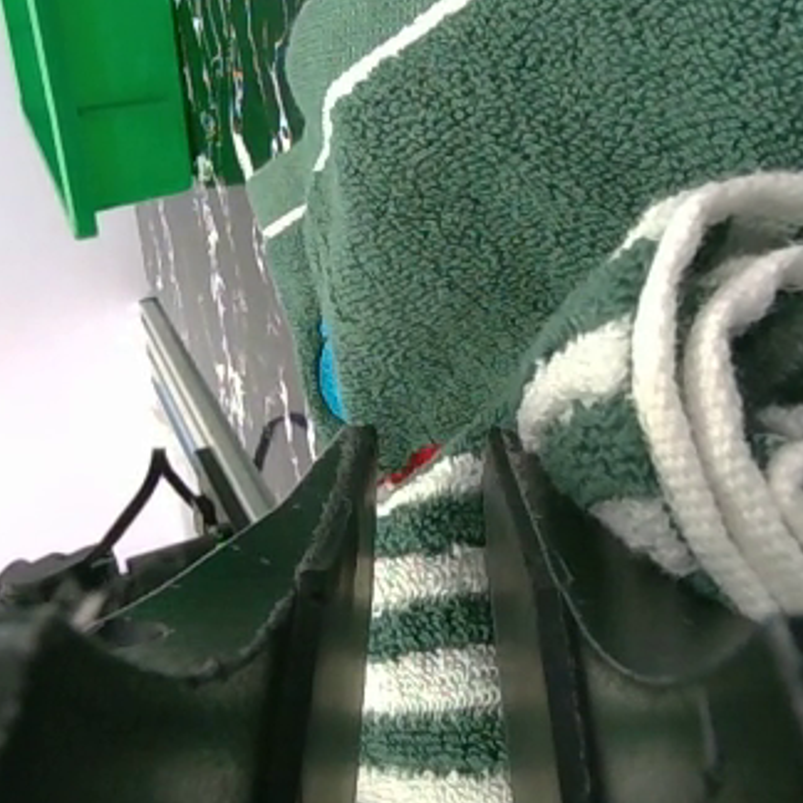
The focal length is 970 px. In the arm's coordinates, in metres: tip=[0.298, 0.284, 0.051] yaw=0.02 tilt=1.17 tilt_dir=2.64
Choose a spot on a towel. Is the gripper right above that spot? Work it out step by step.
Towel: at (791, 197)
Where the gripper would land: (667, 392)
Offset right in the picture ≈ 0.049 m
Offset up in the picture ≈ 0.050 m
Picture right, in the arm's axes = (cos(yaw), sin(yaw)) = (cos(0.02), sin(0.02)) = (1.000, 0.020)
Picture up, in the arm's axes = (-sin(yaw), cos(yaw)) = (-0.020, 1.000)
Move = offset right × picture right + offset up × picture up = 0.049 × (1.000, 0.020) + 0.050 × (-0.020, 1.000) = (0.048, 0.051) m
Target = tip + move = (0.298, 0.284) + (0.048, 0.051) = (0.346, 0.335) m
Distance to move = √(0.048² + 0.051²) = 0.070 m
Lined up (within 0.02 m)? 0.070 ≥ 0.02, so no
